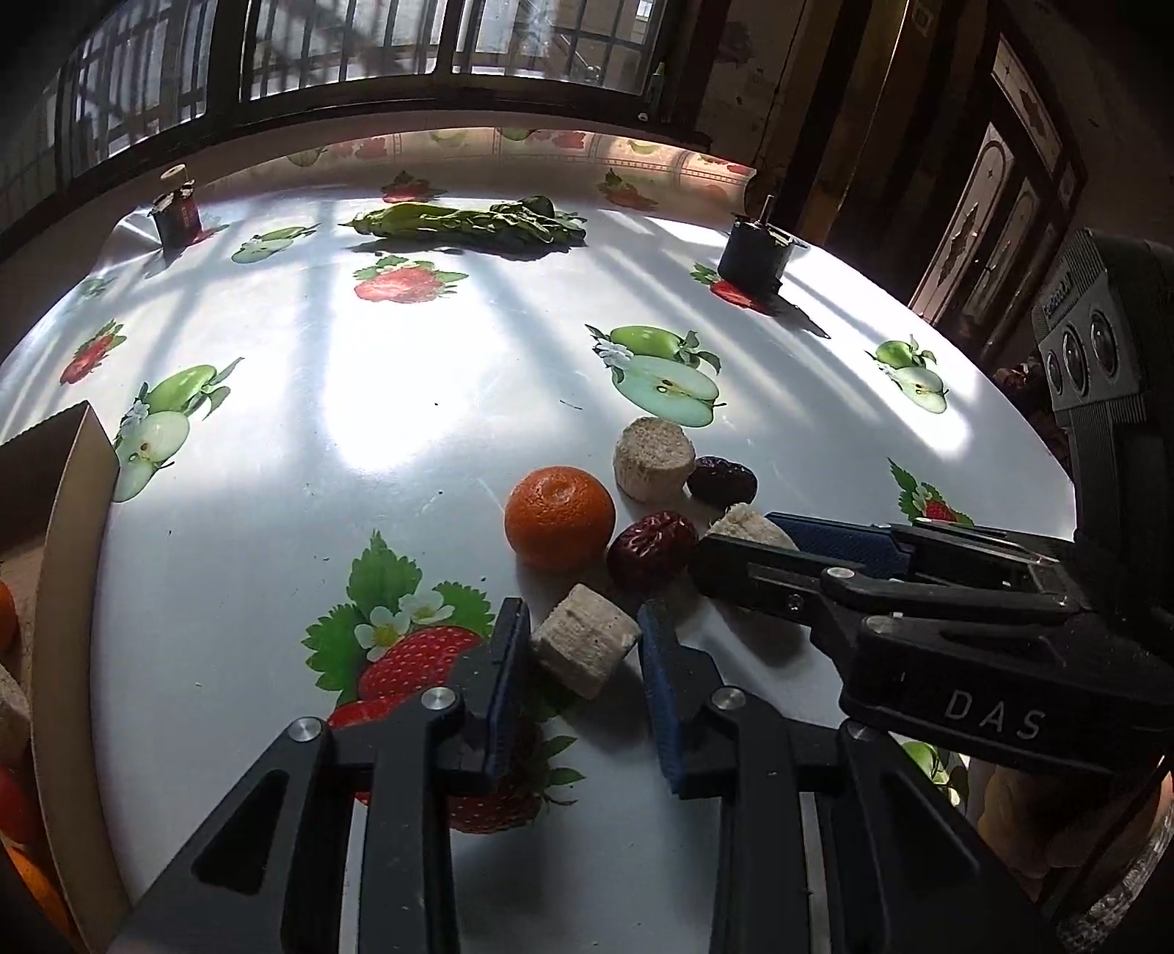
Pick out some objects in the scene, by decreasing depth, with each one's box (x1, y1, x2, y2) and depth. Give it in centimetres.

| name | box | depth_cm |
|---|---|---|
| black cylindrical container | [718, 216, 794, 298] | 31.3 |
| green leafy vegetable | [345, 195, 586, 252] | 29.2 |
| dried red date | [688, 456, 757, 509] | 15.7 |
| green leafy vegetable | [347, 531, 422, 616] | 12.3 |
| green leafy vegetable | [302, 604, 365, 704] | 10.5 |

